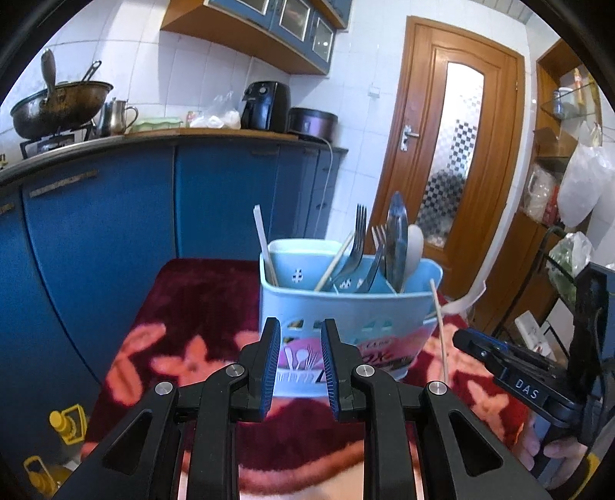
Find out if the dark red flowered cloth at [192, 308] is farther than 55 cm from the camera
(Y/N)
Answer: N
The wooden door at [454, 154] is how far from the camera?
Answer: about 114.0 cm
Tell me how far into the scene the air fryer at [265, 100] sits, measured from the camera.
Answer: about 91.0 cm
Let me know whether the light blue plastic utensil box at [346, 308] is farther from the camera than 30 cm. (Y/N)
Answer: N
